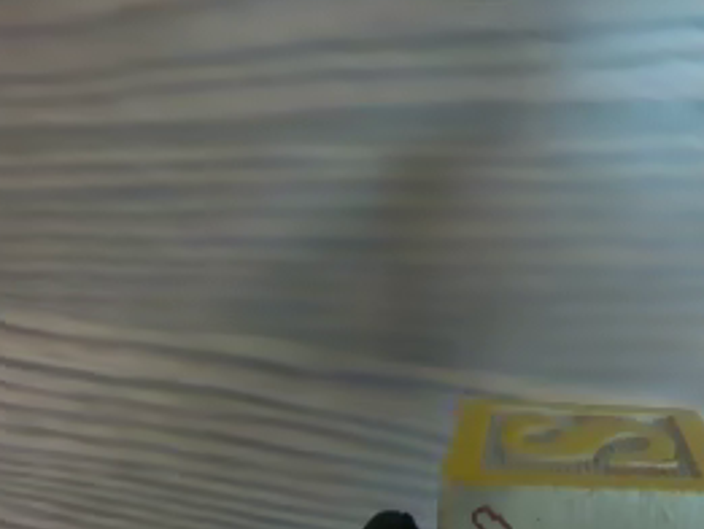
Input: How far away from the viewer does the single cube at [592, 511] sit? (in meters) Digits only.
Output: 0.08
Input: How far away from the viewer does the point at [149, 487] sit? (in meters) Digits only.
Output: 0.25
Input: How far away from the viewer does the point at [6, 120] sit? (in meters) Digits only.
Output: 0.24
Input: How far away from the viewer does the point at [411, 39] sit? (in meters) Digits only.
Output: 0.22
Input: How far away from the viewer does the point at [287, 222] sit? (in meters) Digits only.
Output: 0.23
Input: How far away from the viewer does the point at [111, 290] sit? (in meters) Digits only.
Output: 0.25
